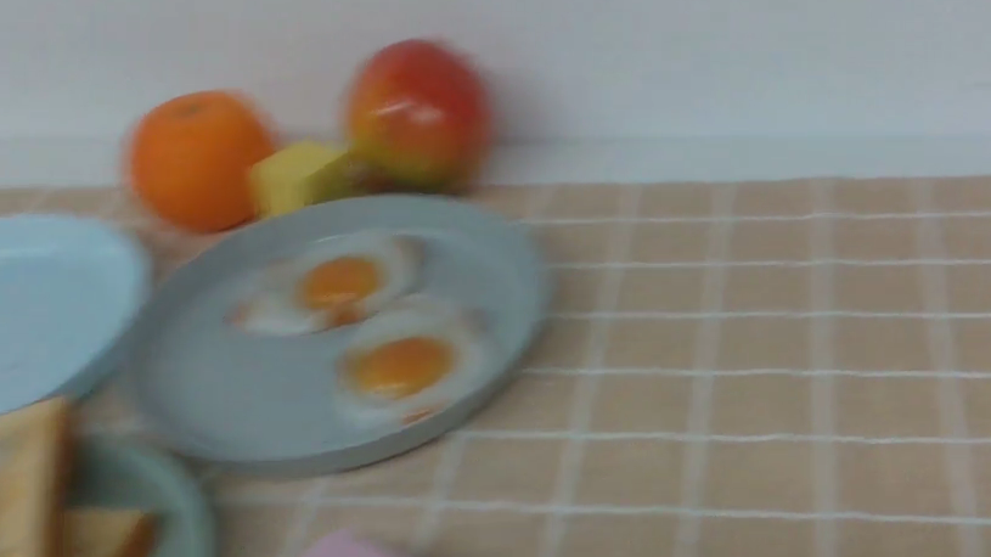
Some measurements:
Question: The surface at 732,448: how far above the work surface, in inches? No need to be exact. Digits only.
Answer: 0

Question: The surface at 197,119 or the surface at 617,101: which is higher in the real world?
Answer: surface at 197,119

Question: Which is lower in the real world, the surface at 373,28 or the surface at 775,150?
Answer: surface at 775,150

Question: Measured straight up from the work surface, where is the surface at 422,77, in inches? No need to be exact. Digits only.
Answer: 3

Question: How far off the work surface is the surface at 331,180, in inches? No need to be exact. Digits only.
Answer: 1

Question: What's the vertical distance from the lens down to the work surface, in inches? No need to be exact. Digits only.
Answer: 12

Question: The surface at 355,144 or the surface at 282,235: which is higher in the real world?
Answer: surface at 355,144

